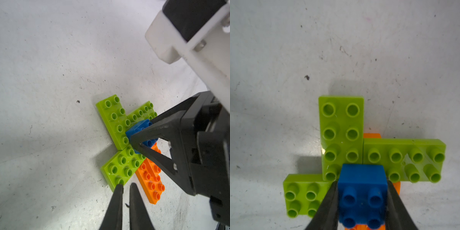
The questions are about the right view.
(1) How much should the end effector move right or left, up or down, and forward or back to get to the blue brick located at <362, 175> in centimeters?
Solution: left 0.1 centimetres, up 1.7 centimetres, back 0.3 centimetres
